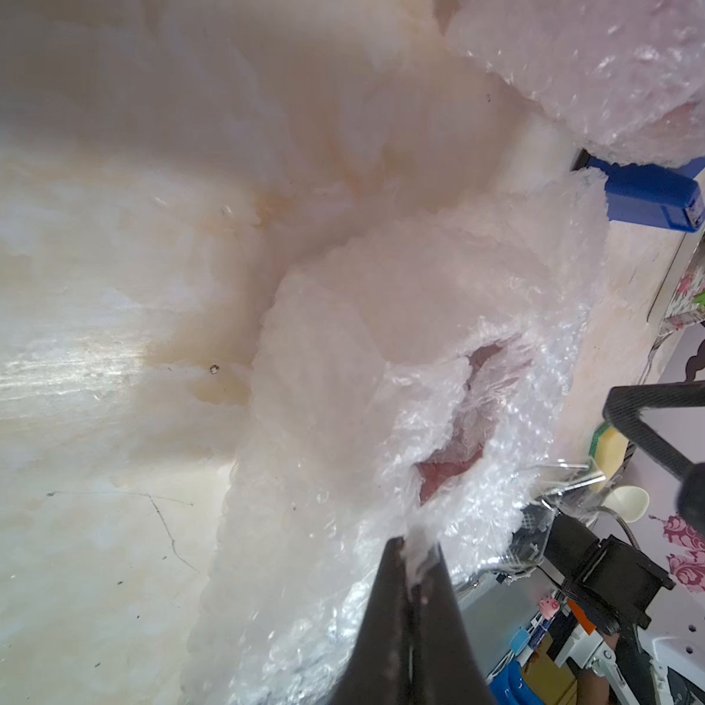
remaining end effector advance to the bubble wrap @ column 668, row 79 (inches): 2.3
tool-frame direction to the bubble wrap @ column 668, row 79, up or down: up
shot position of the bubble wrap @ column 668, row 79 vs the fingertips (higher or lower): higher
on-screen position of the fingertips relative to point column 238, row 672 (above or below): above
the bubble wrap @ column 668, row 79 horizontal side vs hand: right
